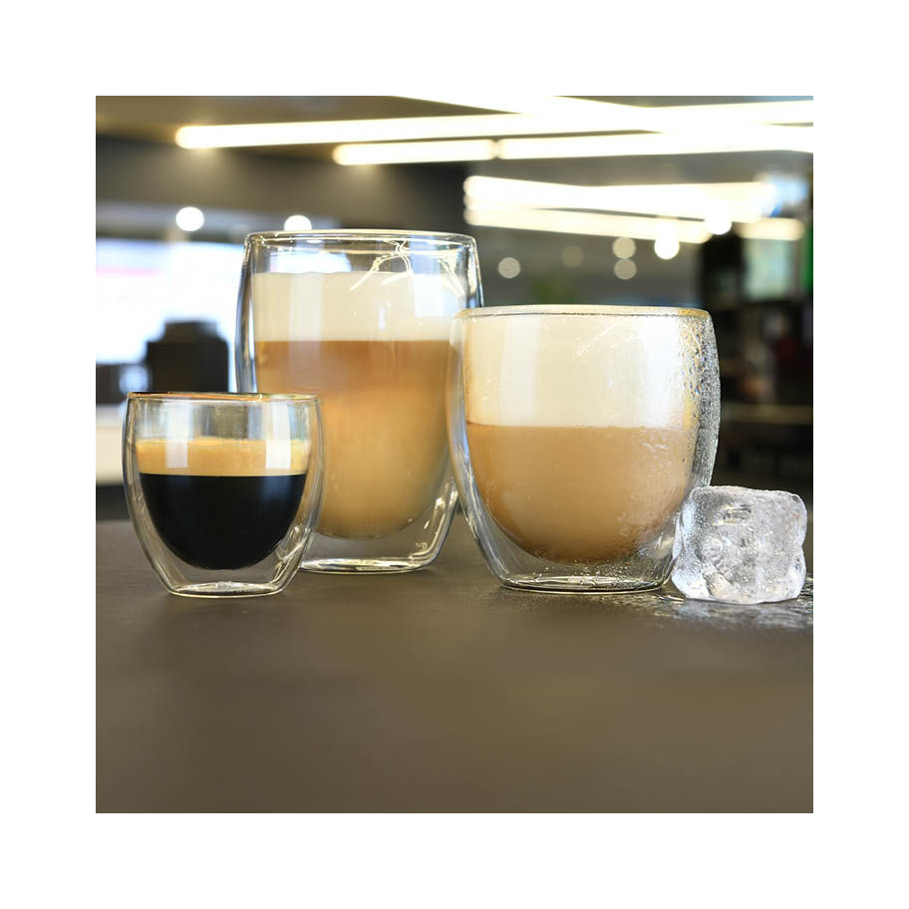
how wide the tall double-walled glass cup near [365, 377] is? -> Something like 74 mm.
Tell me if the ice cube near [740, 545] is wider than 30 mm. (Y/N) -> Y.
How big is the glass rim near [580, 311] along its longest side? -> 83 mm.
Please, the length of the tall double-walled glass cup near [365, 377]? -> Maybe 123 mm.
